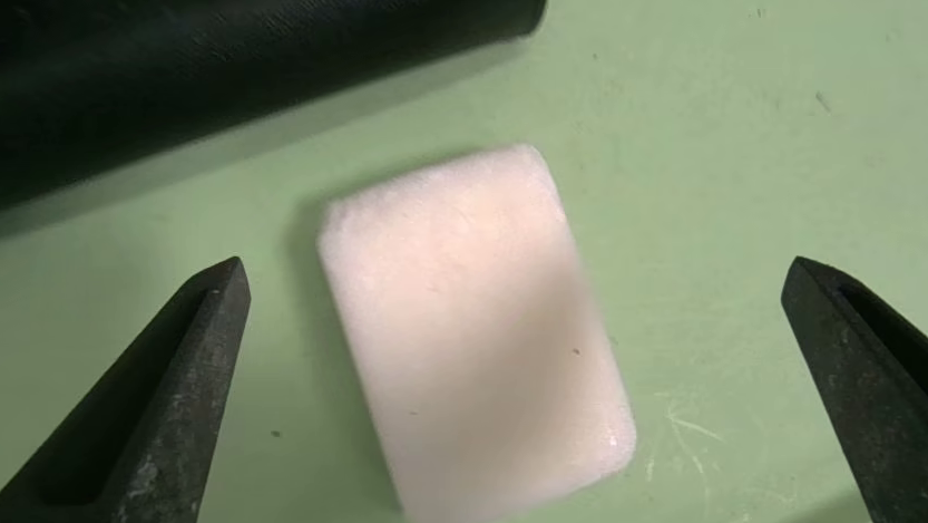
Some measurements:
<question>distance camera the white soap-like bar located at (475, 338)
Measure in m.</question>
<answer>Approximately 0.169 m</answer>
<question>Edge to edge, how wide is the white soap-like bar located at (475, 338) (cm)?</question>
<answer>Approximately 5.9 cm</answer>
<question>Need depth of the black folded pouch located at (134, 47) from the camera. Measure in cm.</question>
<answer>Approximately 16.1 cm</answer>
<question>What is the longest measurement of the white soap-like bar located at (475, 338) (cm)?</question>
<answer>Approximately 8.4 cm</answer>
